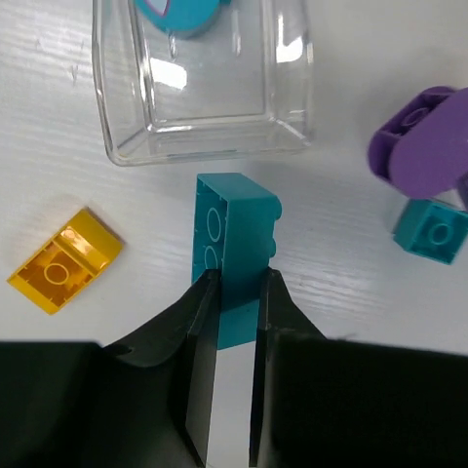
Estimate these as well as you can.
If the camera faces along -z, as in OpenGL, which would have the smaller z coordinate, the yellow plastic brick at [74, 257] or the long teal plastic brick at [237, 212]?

The yellow plastic brick.

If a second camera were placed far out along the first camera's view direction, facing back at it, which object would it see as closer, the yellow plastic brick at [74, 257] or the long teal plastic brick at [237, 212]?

The yellow plastic brick.

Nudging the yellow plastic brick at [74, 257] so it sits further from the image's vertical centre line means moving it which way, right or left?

Left.

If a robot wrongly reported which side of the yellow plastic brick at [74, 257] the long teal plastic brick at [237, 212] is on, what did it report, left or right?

Left.

